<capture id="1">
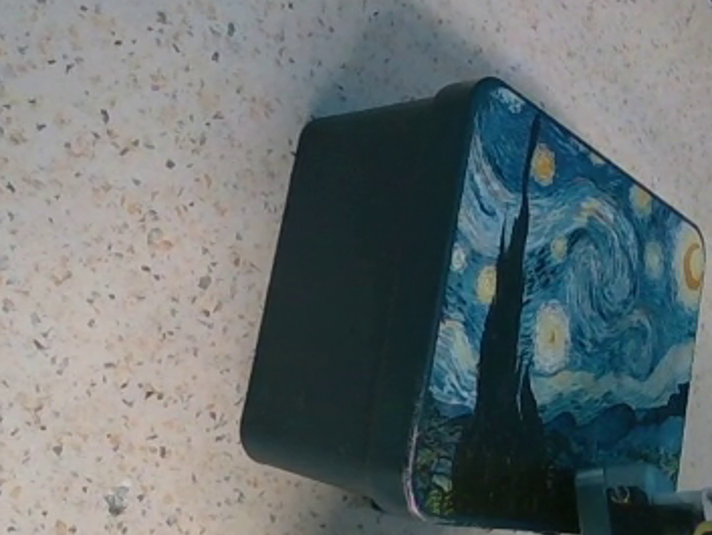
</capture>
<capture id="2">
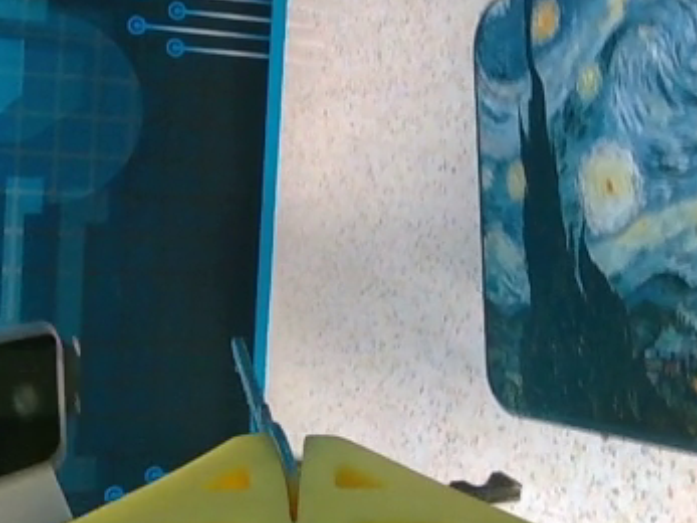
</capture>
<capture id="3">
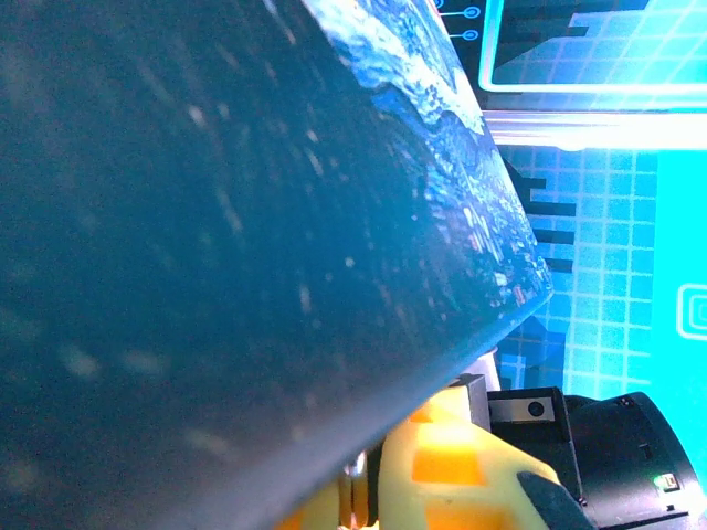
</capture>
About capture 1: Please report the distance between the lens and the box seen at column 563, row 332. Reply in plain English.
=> It's about 26.4cm away.
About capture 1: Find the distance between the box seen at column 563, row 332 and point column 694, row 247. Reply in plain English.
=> I'd say 10.8cm.
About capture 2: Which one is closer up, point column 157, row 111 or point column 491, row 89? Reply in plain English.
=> Point column 491, row 89.
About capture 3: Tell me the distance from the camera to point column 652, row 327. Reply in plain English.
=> About 59.7cm from the camera.
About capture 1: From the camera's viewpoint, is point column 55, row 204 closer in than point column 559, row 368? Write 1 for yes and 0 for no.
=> 1
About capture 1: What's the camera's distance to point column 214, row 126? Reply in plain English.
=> 25.2cm from the camera.
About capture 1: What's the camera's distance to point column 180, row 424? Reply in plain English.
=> I'd estimate 24.3cm.
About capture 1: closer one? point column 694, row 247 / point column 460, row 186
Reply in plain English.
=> Should be point column 460, row 186.
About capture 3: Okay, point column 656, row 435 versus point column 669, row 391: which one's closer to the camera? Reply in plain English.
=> It's point column 656, row 435.
